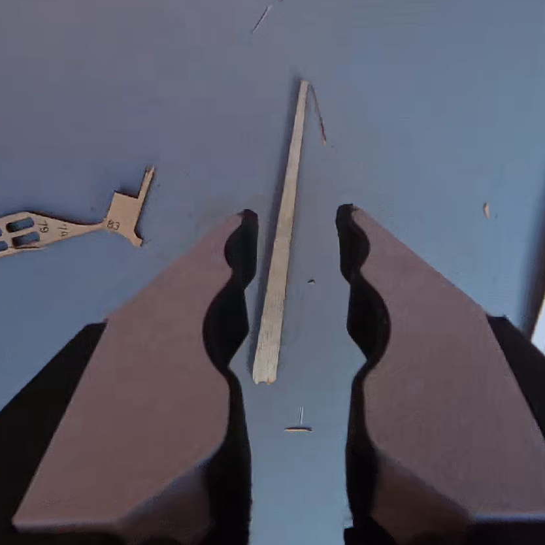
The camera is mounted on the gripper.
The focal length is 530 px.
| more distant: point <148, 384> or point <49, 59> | point <49, 59> |
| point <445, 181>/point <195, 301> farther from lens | point <445, 181> |
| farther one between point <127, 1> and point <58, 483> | point <127, 1> |
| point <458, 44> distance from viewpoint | 16 cm |
